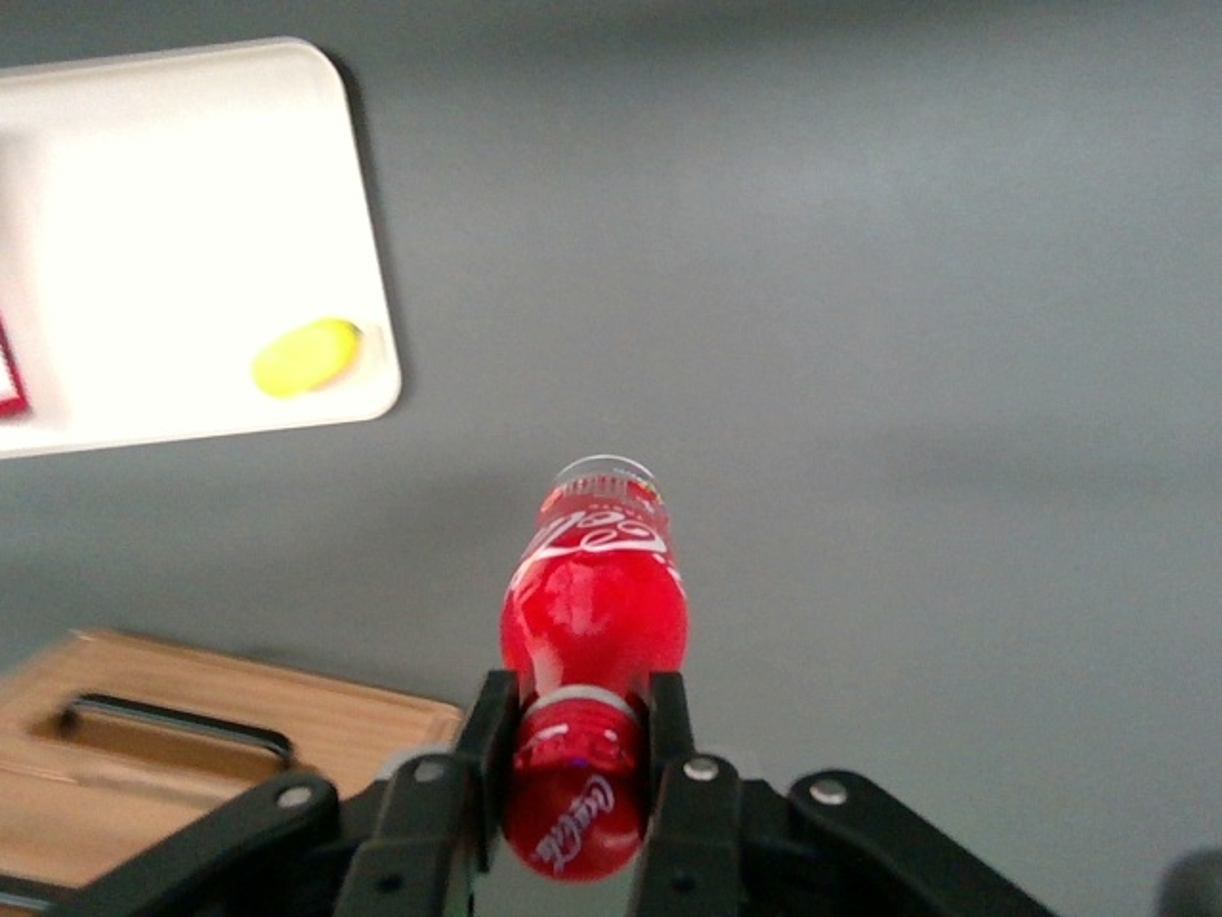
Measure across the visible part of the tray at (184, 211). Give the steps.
Physical size ≈ 27.2 cm
Opposite edges: (162, 55), (202, 437)
Size in pixels = √((202 - 162)² + (437 - 55)²) = 384 px
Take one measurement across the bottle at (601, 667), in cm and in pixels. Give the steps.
Physical size ≈ 4.2 cm
Opposite edges: (508, 667), (678, 667)
Size in pixels = 678 - 508 = 170 px
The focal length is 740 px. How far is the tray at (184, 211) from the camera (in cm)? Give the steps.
Depth = focal length × physical size / size in pixels = 740 × 27.2 / 384 = 52.4 cm
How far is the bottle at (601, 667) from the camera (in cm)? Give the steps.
Depth = focal length × physical size / size in pixels = 740 × 4.2 / 170 = 18.3 cm
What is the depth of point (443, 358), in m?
0.562
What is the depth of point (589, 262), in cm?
54.1
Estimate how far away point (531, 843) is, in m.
0.131
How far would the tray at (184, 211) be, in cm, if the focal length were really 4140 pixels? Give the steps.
Depth = focal length × physical size / size in pixels = 4140 × 27.2 / 384 = 293.2 cm
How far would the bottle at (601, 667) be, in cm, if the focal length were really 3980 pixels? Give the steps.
Depth = focal length × physical size / size in pixels = 3980 × 4.2 / 170 = 98.3 cm
